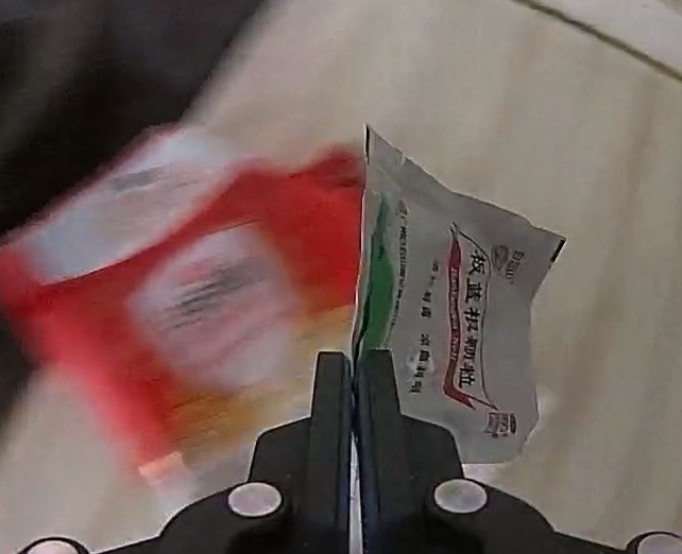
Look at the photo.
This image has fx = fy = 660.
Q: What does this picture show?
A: A black gripper holds a white sachet with Chinese writing above a pale wood-grain surface, with a blurred red-and-white package to the left.
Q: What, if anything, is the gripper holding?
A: It is holding a white sachet with a green patch and Chinese writing.
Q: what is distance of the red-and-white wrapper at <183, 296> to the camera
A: Approx. 26.8 centimeters
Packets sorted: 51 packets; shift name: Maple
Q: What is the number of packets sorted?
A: 51 packets have been sorted.
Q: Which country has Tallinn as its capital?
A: Estonia
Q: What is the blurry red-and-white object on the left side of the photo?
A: It looks like a package with a red design and white areas.
